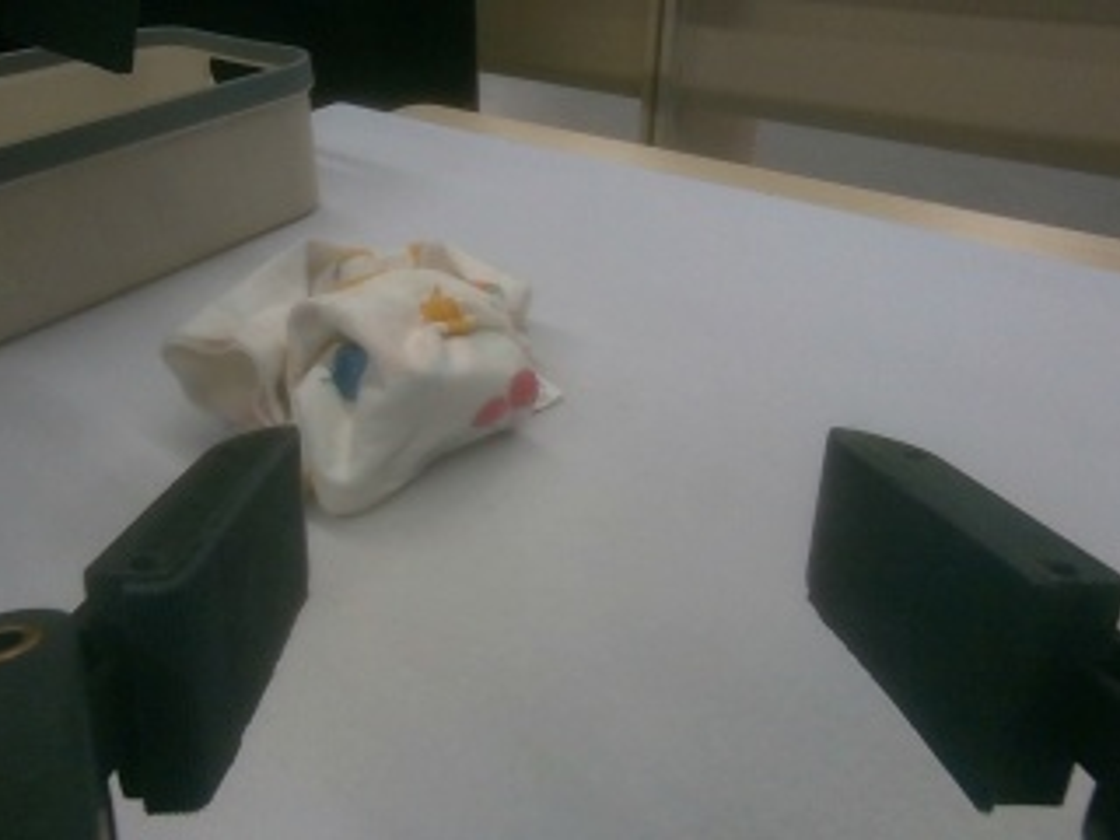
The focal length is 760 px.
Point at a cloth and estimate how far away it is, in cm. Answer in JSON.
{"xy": [362, 344], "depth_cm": 25.0}
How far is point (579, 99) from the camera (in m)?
1.97
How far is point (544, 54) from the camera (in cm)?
196.8
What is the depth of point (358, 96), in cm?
77.6
